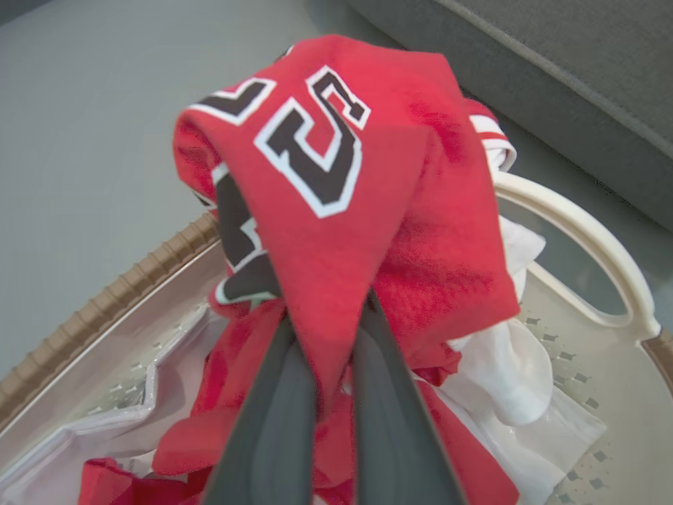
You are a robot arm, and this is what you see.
Please verify whether the lens is less than 0.69 m from the surface at [116, 238]. Reply YES or NO. YES.
Which object, the surface at [37, 105] or the surface at [31, 225], has more distance to the camera? The surface at [37, 105] is farther.
What's the distance from my viewpoint to the surface at [54, 186]? Around 0.307 m.
Distance of the surface at [120, 69] relative to the surface at [583, 182]? The distance is about 0.524 m.
Need depth of the surface at [75, 30] from the camera. The camera is 0.379 m from the surface at [75, 30].
how far away is the surface at [120, 69] from the camera in this shot I'd say 0.367 m.
What is the direct line distance between the surface at [75, 30] and the surface at [54, 186]? 0.212 m
